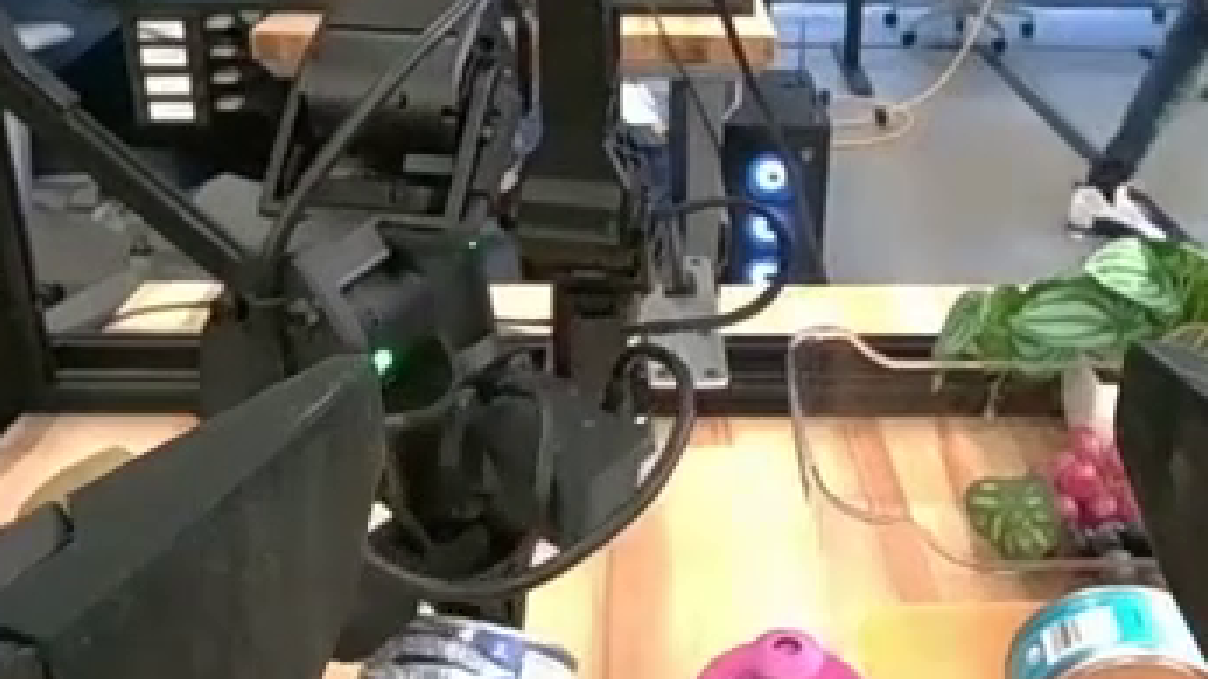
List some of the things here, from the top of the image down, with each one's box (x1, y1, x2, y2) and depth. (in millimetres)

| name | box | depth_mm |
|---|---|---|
| black computer tower | [721, 70, 833, 284] | 2231 |
| red grape bunch | [1050, 427, 1152, 560] | 571 |

